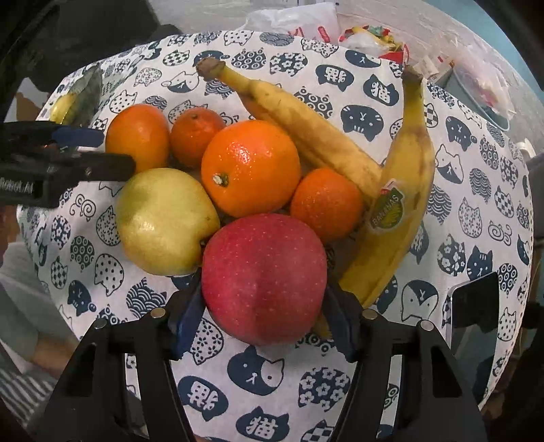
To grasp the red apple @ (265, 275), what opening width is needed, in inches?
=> Approx. 2.3 in.
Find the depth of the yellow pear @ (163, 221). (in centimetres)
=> Approx. 10.2 cm.
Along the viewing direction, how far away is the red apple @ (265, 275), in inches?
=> Approx. 3.3 in.
